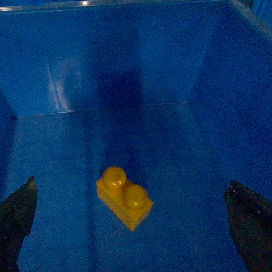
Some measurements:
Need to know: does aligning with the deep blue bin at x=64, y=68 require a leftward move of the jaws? yes
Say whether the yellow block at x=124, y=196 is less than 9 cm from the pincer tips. no
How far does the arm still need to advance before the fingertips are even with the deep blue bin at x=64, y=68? It's 0.270 m.
